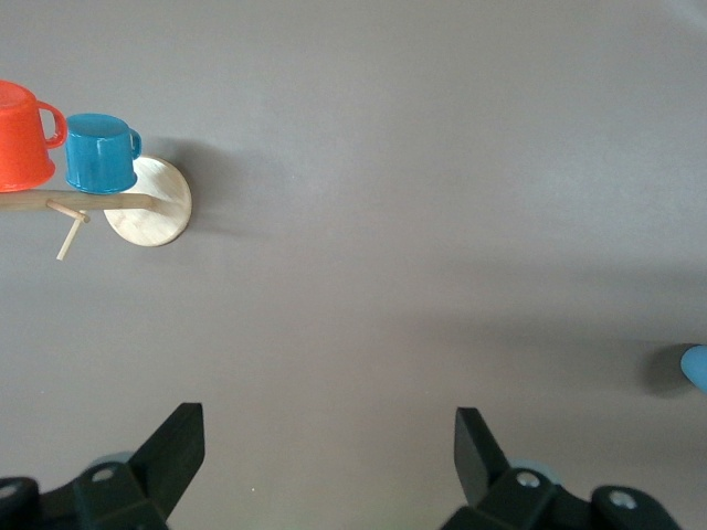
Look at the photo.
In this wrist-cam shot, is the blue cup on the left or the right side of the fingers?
left

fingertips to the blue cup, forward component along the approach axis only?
31.5cm

